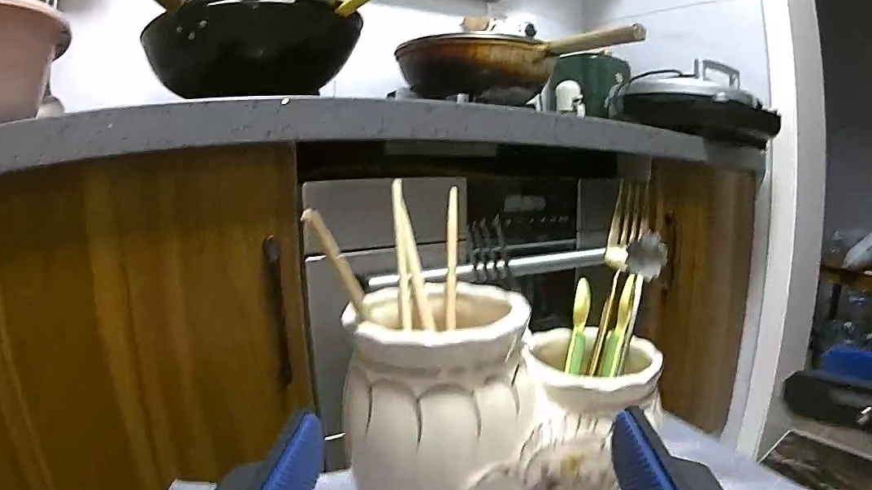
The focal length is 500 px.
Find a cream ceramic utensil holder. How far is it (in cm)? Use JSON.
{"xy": [435, 406], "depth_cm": 19.6}
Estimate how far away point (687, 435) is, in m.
0.389
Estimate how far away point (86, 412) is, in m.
0.387
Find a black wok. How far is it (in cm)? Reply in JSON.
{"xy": [254, 36], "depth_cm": 55.6}
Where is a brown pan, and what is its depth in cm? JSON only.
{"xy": [498, 69], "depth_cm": 82.2}
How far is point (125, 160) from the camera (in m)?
0.374
